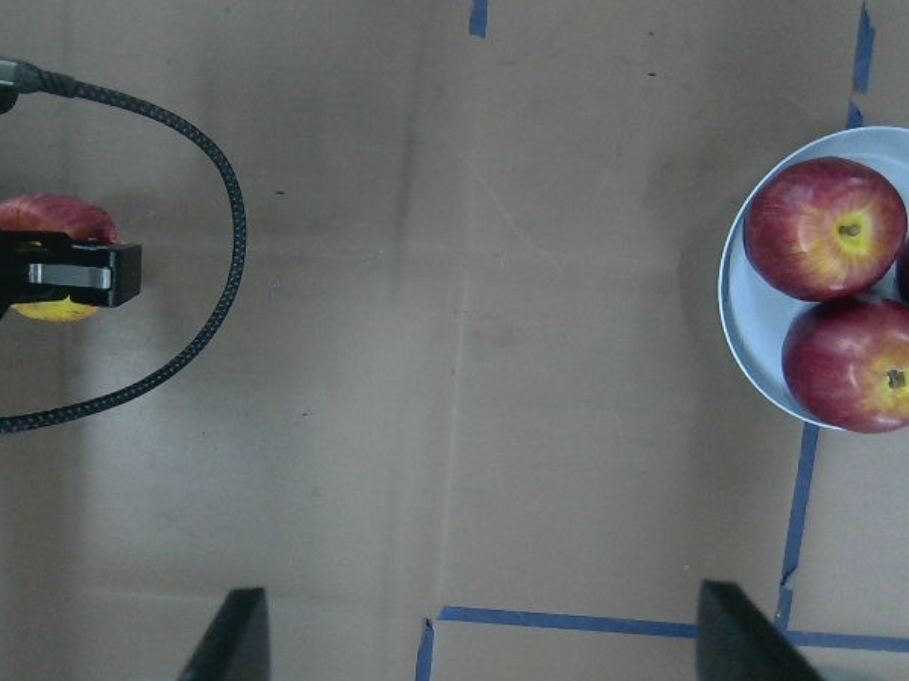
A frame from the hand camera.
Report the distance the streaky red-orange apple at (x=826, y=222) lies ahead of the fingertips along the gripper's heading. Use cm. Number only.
21.9

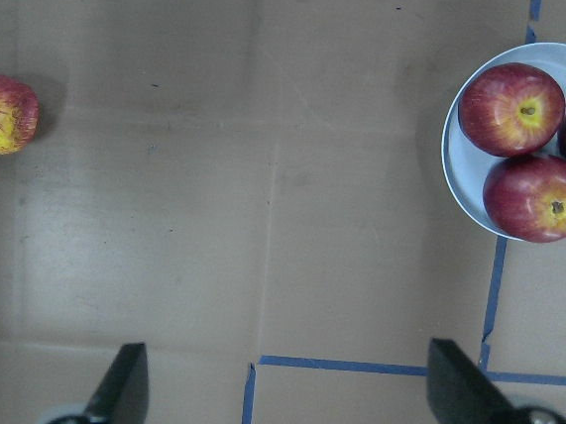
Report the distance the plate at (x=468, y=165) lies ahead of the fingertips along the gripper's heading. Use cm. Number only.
28.3

